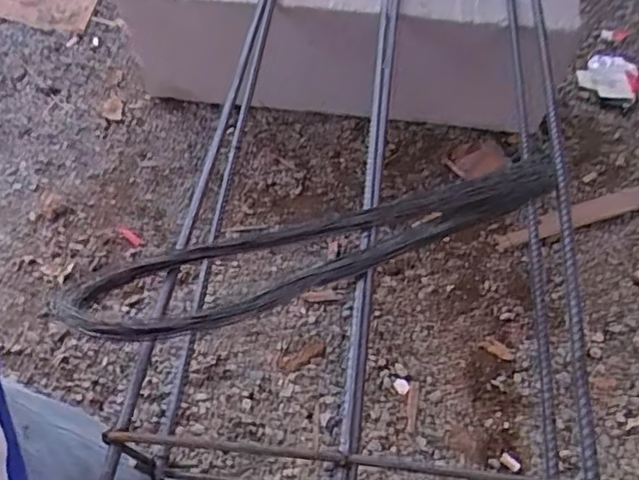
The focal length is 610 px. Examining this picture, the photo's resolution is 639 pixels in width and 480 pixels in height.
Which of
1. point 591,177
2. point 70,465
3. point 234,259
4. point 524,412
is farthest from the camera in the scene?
point 591,177

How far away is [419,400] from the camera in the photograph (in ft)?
2.32

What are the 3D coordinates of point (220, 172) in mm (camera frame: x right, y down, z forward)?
(-141, -96, 861)

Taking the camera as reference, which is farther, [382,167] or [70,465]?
[382,167]

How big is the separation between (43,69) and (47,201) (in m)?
0.24

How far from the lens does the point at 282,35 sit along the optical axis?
77.8 cm

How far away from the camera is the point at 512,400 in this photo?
2.328 feet

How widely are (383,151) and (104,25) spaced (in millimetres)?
495

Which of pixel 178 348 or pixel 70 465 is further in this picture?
pixel 178 348

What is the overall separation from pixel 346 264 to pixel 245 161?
0.44 metres

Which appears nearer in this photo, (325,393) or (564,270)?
(325,393)

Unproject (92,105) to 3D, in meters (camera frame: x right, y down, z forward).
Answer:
(-0.339, -0.200, 0.904)

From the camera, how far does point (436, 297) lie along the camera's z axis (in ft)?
2.58

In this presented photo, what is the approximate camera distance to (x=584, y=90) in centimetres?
98.9

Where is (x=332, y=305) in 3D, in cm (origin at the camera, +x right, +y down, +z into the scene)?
(1.7, 8.3, 76.9)

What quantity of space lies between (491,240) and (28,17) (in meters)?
0.80

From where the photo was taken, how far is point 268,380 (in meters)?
0.71

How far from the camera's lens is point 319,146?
89.9 cm

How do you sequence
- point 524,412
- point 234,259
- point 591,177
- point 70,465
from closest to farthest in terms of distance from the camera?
point 70,465 < point 524,412 < point 234,259 < point 591,177

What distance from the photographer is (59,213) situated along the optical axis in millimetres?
809

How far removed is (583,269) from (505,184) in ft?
1.20

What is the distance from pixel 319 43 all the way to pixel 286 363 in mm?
405

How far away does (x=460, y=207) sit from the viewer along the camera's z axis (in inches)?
20.12
